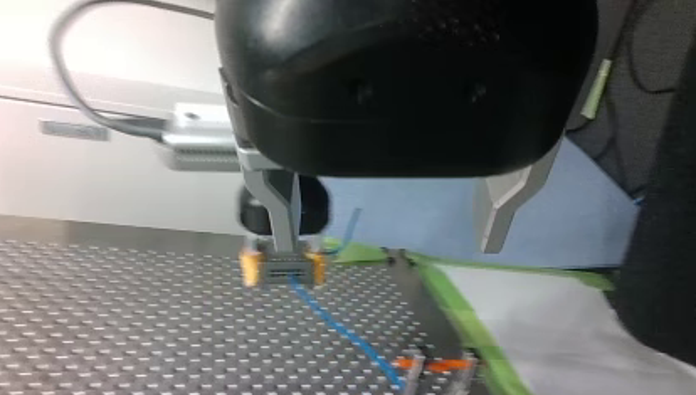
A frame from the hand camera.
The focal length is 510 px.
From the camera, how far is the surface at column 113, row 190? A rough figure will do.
~106 cm
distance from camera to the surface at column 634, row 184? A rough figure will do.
~101 cm
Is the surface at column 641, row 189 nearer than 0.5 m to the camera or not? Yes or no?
No
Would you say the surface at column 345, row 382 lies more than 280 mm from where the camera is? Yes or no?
Yes
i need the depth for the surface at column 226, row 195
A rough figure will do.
~110 cm
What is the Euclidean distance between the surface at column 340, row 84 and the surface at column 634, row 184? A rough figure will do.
~109 cm
